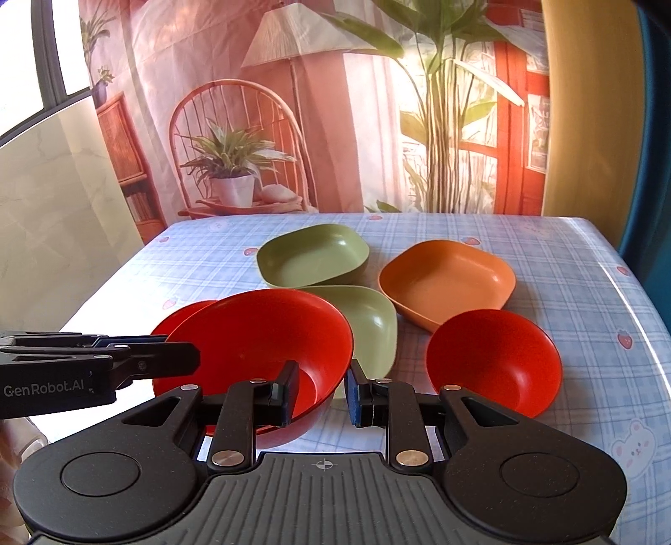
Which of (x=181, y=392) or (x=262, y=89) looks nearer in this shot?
(x=181, y=392)

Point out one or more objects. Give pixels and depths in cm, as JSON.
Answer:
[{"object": "orange plate", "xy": [447, 281], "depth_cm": 37.4}, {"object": "large red bowl", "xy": [269, 336], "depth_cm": 19.7}]

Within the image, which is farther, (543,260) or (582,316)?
(543,260)

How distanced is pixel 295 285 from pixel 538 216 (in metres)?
0.471

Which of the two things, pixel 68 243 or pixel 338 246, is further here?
pixel 68 243

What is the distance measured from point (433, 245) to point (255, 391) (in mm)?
361

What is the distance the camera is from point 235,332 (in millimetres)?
195

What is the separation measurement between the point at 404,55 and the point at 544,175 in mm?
343

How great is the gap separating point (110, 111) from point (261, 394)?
1092 millimetres

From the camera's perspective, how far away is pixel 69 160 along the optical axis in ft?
2.729

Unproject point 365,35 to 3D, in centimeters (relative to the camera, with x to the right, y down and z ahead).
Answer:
(8.1, -47.4, 42.9)

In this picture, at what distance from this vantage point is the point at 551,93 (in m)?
0.360

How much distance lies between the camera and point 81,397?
8.3cm

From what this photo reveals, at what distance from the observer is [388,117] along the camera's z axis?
1.740 ft

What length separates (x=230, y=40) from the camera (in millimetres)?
499

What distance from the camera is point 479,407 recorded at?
7.6 cm

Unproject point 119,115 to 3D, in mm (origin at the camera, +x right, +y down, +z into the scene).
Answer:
(-628, -556, 714)

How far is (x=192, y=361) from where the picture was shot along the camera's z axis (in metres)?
0.144
